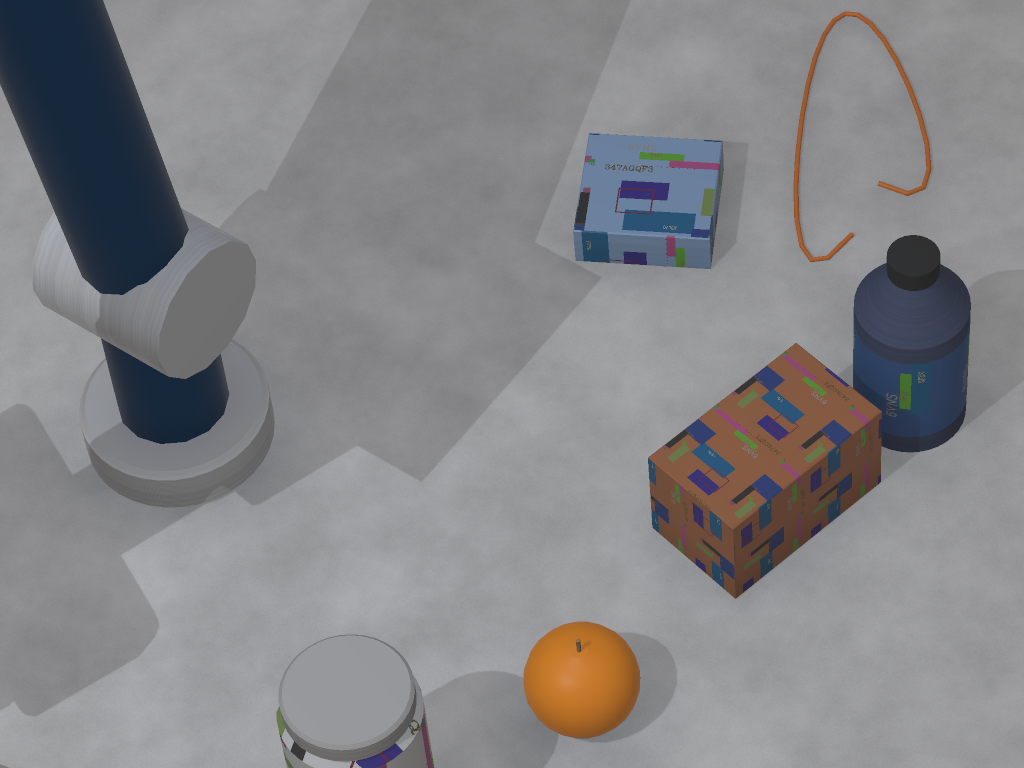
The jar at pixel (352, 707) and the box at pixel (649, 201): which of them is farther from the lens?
the box
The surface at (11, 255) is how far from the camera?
233 centimetres
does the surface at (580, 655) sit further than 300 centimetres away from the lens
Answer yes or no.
no
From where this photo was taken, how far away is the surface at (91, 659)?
214 centimetres
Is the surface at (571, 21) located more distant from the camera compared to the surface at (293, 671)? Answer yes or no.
yes
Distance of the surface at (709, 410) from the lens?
213 centimetres
